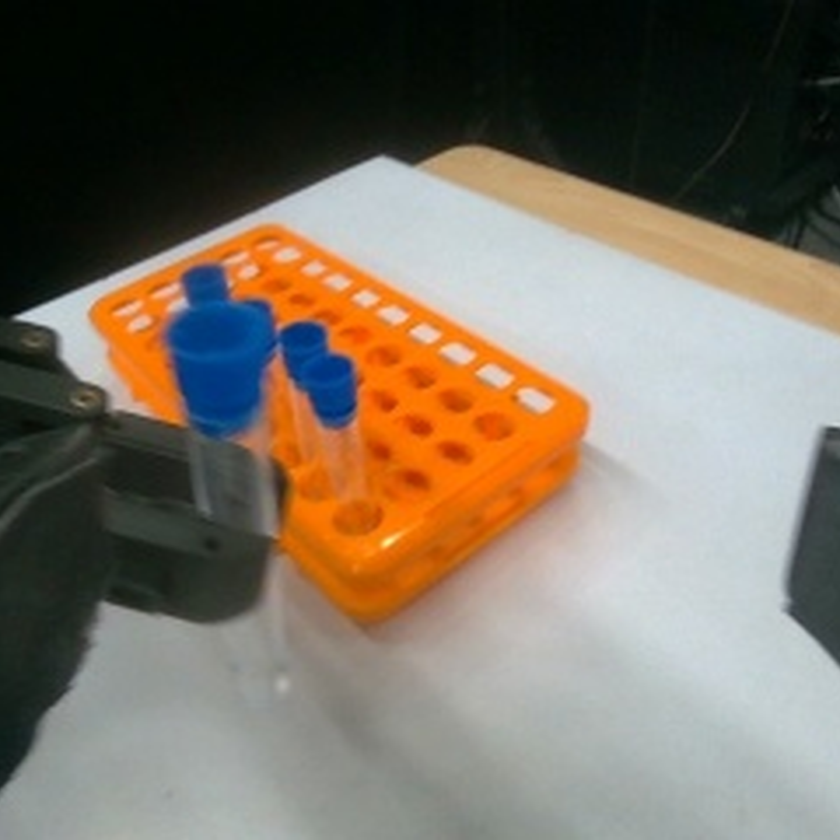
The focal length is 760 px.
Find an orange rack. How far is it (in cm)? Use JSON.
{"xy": [470, 421], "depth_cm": 30.1}
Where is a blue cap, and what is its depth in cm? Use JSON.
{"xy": [218, 334], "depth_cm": 12.5}
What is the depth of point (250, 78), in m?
1.207
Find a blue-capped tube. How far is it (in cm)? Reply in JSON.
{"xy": [330, 369], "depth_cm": 22.7}
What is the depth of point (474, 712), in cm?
26.2
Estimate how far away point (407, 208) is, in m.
0.550
